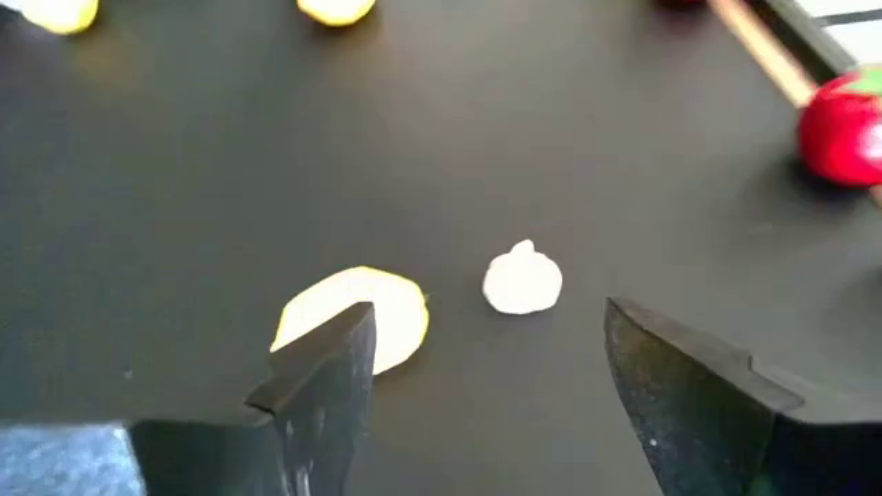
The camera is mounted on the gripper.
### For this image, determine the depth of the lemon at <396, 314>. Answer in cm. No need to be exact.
roughly 19 cm

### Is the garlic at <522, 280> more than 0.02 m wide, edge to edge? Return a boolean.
true

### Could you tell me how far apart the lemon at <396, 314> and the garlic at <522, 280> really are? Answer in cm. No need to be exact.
roughly 7 cm

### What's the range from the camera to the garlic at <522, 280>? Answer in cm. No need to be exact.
roughly 23 cm

